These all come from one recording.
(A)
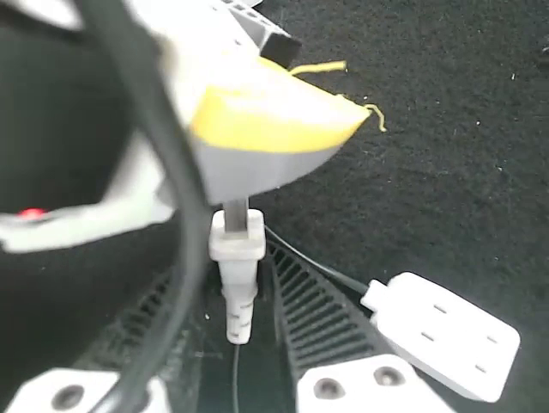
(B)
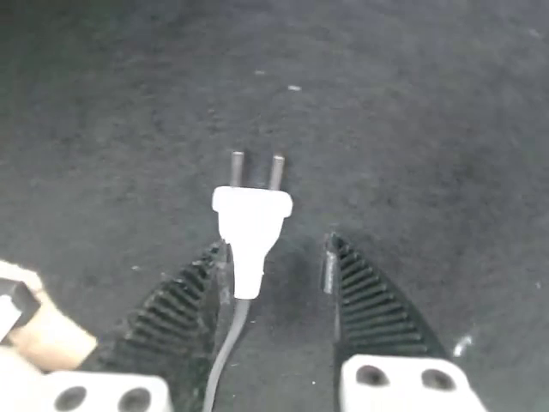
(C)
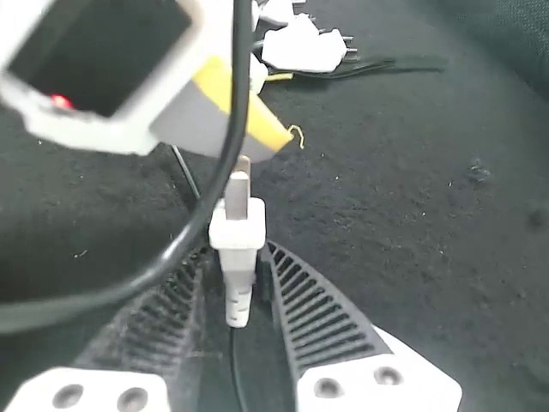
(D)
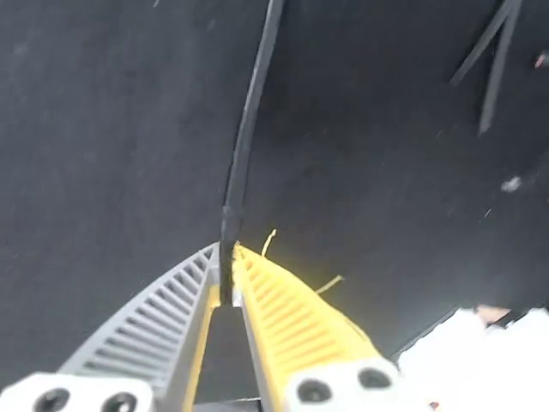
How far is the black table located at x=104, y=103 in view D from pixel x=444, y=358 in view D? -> 246 mm
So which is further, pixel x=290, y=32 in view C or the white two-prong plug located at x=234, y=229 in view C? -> Pixel x=290, y=32 in view C
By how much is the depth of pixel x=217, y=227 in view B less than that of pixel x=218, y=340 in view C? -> 28 mm
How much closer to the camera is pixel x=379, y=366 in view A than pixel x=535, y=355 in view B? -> 90 mm
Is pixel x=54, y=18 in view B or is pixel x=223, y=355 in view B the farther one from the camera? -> Pixel x=223, y=355 in view B
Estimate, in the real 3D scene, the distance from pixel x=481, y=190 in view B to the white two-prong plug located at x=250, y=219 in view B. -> 79 mm
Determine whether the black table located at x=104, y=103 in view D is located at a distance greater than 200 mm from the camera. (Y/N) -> N
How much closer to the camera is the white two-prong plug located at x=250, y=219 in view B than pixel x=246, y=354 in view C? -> 44 mm
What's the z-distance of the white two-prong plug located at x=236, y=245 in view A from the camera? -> 108 mm
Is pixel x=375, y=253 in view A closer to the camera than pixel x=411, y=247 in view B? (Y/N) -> N
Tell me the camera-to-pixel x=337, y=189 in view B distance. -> 132 mm
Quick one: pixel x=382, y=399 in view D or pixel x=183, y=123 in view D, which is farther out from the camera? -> Pixel x=183, y=123 in view D
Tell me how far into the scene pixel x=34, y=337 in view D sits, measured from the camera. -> 200 mm
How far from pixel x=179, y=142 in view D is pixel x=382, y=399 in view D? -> 115 mm
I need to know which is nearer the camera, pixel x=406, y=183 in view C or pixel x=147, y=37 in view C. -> Pixel x=147, y=37 in view C
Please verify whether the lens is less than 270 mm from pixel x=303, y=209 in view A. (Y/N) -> Y
